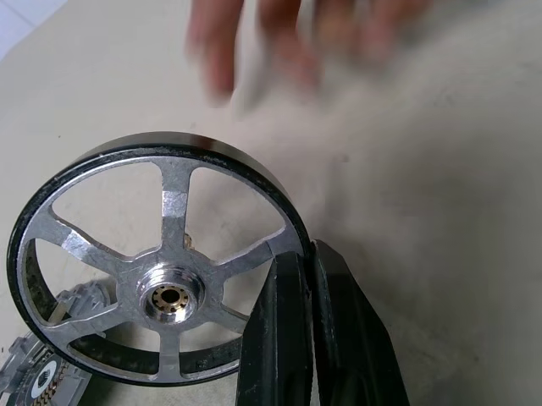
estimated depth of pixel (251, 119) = 18.7 centimeters
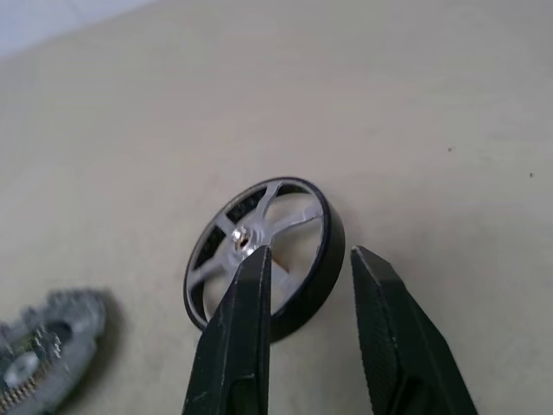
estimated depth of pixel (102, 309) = 16.0 centimeters
